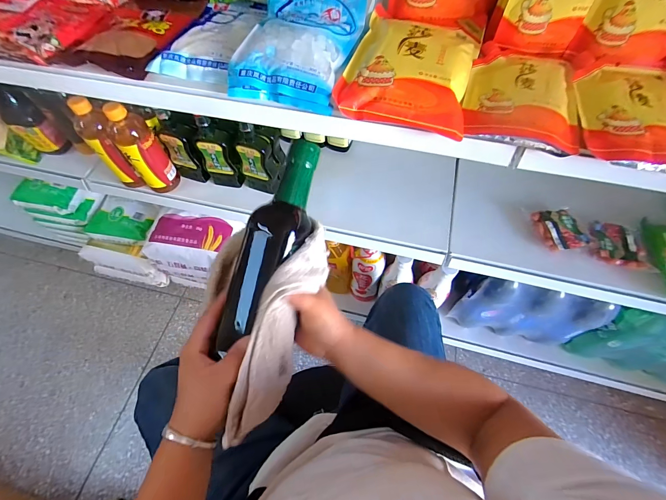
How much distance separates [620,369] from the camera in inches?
36.15

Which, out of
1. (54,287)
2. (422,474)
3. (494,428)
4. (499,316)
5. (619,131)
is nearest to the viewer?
(422,474)

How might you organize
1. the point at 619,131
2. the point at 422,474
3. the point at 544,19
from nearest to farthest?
the point at 422,474, the point at 619,131, the point at 544,19

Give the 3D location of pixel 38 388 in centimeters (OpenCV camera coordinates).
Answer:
(-95.6, 44.9, 100.5)

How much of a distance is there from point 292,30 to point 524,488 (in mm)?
566

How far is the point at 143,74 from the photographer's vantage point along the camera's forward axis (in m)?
0.464

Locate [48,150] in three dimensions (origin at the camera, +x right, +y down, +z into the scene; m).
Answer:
(-0.755, -0.263, 0.820)

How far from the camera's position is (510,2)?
452 millimetres

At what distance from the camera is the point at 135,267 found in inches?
38.46

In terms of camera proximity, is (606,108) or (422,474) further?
(606,108)

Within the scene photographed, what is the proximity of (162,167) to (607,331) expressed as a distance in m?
1.176

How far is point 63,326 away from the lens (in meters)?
1.100

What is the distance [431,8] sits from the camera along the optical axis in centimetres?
51.2

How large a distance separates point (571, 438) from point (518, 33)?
1.157 metres

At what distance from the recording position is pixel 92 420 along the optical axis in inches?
37.98

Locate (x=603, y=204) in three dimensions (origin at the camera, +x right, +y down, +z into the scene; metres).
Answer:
(0.661, -0.111, 0.757)

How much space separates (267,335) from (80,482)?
107.5 centimetres

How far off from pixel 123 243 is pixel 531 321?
1.222 m

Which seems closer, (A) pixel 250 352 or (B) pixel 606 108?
(A) pixel 250 352

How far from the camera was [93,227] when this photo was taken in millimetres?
977

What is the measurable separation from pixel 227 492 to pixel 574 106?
2.323 feet

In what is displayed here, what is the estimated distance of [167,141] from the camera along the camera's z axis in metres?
0.678

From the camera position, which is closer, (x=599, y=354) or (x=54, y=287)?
(x=599, y=354)
